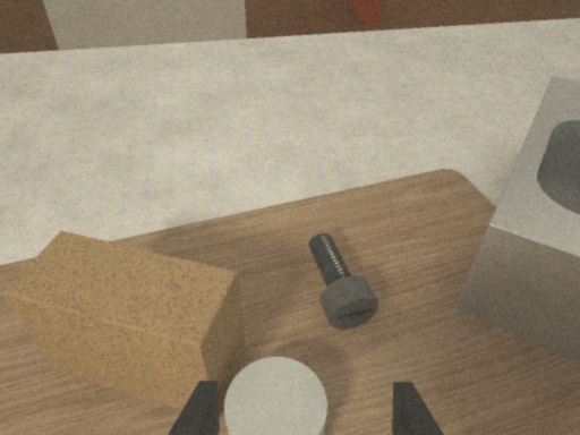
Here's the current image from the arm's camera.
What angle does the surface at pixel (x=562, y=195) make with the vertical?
90°
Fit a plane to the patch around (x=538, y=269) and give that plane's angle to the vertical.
0°
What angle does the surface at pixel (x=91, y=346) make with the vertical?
0°
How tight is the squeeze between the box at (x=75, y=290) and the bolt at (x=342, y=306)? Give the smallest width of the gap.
46 mm
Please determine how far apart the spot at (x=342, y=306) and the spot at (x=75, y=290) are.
130 mm
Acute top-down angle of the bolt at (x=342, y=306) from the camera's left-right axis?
74°
